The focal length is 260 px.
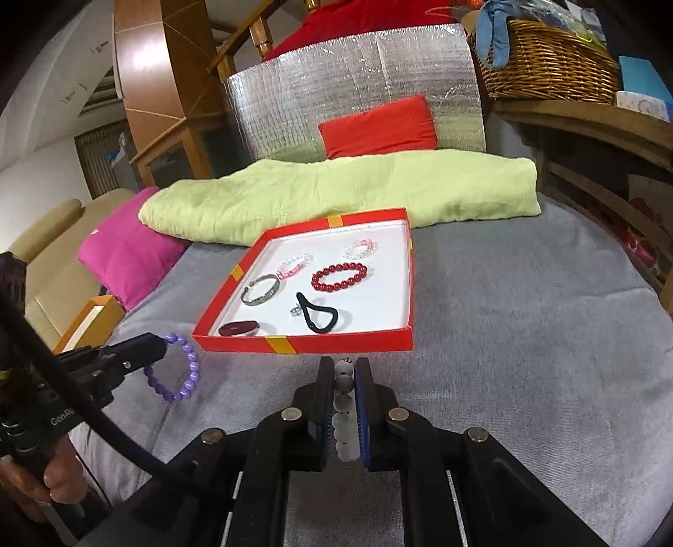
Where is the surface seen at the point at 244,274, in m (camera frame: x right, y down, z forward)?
(-0.158, -0.036, 0.402)

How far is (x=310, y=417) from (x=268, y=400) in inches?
6.22

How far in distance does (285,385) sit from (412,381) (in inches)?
4.49

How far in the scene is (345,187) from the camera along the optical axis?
0.45m

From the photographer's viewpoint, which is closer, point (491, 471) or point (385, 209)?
point (491, 471)

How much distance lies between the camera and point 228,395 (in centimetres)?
23.1

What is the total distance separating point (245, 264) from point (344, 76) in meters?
0.82

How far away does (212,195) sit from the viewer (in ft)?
1.70

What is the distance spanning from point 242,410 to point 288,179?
0.49m

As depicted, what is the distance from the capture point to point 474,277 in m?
0.28

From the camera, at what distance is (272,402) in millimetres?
214

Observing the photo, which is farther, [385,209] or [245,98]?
[245,98]

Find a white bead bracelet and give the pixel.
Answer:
(345,415)

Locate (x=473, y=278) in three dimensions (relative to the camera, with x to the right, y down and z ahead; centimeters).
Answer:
(15.9, -2.1, 28.1)

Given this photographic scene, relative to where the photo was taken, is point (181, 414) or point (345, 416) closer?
point (345, 416)

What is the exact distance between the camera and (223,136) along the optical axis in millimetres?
888

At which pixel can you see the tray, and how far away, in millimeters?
[303, 343], 241 millimeters

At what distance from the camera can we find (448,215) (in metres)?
0.39

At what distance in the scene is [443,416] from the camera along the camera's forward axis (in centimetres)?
16.8
